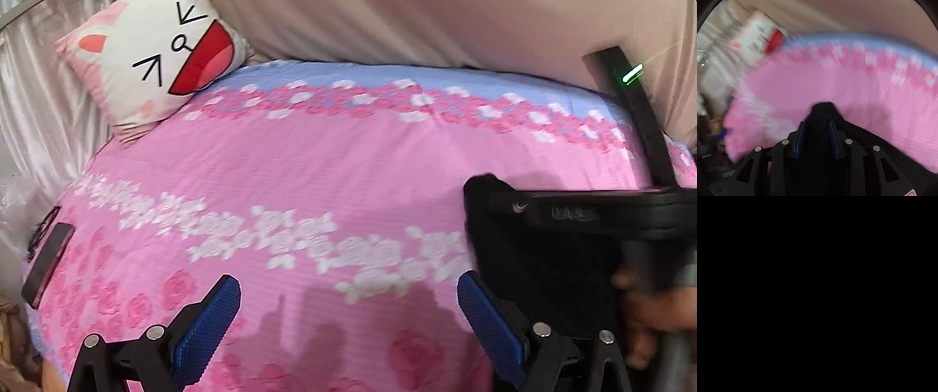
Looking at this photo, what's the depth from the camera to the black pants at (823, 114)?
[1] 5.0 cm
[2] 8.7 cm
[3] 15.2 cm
3

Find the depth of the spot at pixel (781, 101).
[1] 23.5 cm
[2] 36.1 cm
1

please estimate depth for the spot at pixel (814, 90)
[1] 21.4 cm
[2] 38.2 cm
1

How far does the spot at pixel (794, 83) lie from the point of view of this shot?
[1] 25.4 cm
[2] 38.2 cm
1

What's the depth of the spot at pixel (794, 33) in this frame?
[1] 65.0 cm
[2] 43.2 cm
2

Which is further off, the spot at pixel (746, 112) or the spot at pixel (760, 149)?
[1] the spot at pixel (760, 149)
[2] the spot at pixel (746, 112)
2

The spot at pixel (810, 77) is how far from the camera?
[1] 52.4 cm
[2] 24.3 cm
2

